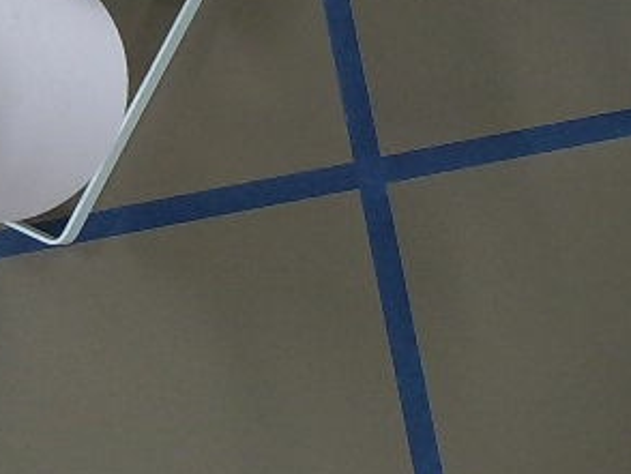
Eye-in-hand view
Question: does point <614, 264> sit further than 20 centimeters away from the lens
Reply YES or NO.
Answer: YES.

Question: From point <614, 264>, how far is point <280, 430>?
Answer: 13.4 centimeters.

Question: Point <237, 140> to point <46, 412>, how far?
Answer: 11.7 centimeters.

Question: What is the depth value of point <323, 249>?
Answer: 36.2 centimeters.

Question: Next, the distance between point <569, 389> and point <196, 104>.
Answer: 16.9 centimeters.

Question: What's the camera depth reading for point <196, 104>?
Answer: 36.4 centimeters.

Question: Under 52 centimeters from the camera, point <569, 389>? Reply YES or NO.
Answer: YES.

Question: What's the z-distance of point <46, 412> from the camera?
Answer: 36.5 centimeters.

